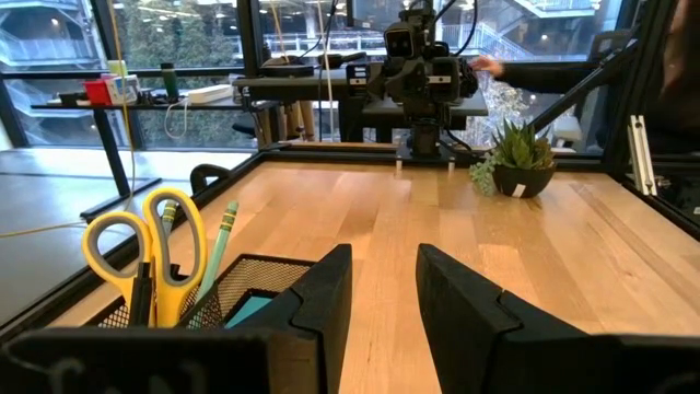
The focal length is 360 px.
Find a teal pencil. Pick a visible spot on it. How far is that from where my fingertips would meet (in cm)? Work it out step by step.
Where the fingertips would meet: pixel (386, 263), depth ≈ 11.0 cm
Teal pencil: pixel (232, 209), depth ≈ 24.7 cm
Forward = object depth − fingertip depth = 24.7 − 11.0 = 13.7 cm
Right of the fingertips ≈ -9.4 cm
Down from the fingertips ≈ -1.3 cm
Total distance = √(forward² + right² + down²) = √(13.7² + (-9.4)² + (-1.3)²) = 16.7 cm
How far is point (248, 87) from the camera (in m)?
1.113
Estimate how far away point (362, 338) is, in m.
0.319
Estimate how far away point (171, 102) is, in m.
2.127
